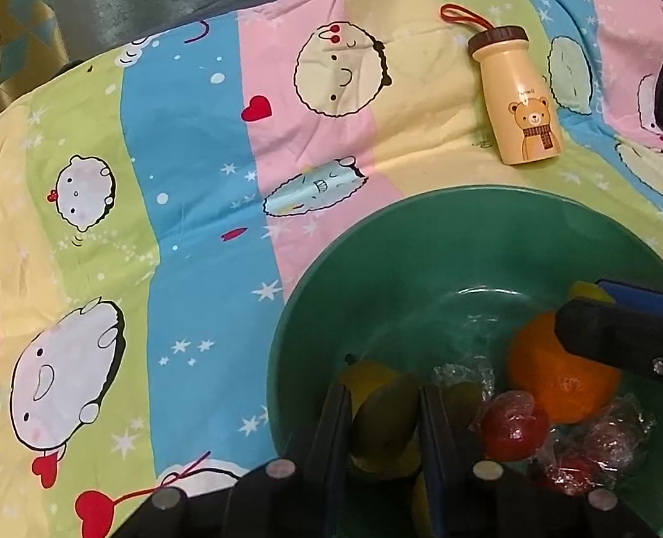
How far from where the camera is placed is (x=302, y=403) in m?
0.164

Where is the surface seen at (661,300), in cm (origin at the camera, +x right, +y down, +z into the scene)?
(10.8, 0.8, 9.0)

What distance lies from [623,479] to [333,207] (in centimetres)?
30.2

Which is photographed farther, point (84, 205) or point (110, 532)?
point (84, 205)

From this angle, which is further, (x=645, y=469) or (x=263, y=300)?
(x=263, y=300)

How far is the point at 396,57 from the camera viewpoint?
1.079ft

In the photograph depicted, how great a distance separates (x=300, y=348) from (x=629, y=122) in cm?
56.9

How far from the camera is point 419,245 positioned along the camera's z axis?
0.216 metres

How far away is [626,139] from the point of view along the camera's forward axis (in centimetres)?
37.9

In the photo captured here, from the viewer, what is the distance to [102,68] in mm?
300

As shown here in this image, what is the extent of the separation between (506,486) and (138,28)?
811mm

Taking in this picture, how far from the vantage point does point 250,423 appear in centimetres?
21.6

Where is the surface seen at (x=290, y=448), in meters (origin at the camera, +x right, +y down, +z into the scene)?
(-0.012, 0.045, 0.088)

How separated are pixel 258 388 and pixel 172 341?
9.0cm

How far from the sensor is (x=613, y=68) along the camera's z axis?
0.364m

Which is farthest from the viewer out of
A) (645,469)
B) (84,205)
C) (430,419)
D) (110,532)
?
(84,205)

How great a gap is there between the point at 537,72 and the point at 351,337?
310mm

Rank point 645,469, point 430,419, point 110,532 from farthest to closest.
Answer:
1. point 110,532
2. point 645,469
3. point 430,419

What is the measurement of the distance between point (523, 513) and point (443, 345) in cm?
16.9

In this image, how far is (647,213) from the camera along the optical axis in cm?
27.1

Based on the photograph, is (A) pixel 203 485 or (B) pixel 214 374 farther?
(B) pixel 214 374

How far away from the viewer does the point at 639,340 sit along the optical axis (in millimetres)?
75

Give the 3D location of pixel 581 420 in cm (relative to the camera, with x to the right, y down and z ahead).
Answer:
(12.3, 7.5, 14.8)
